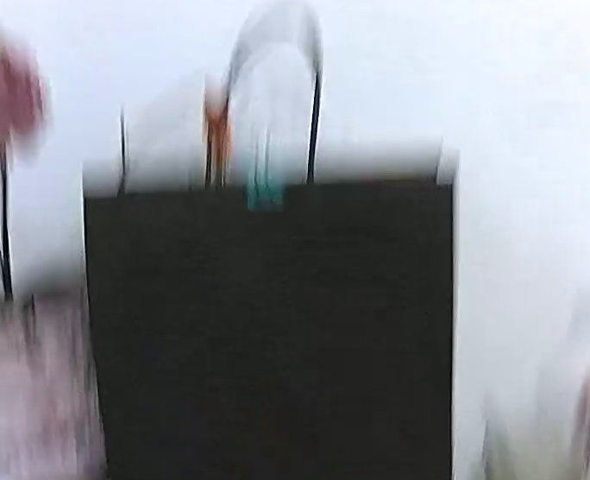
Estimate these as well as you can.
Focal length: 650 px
What's the camera's distance to the surface at [561, 281]?
Close to 48.0 cm.
Looking at this photo, what's the depth of the surface at [575, 64]?
Roughly 45.5 cm.
distance from camera to the surface at [135, 336]?
43.9 cm, roughly.
Please identify which of the surface at [259, 74] and the surface at [334, 273] is nearest the camera.
The surface at [334, 273], I think.
From the camera's point of view, is the surface at [102, 107] more than 100 cm away?
nope
Is the separation between the surface at [143, 113] and the camera under 70 cm?
yep
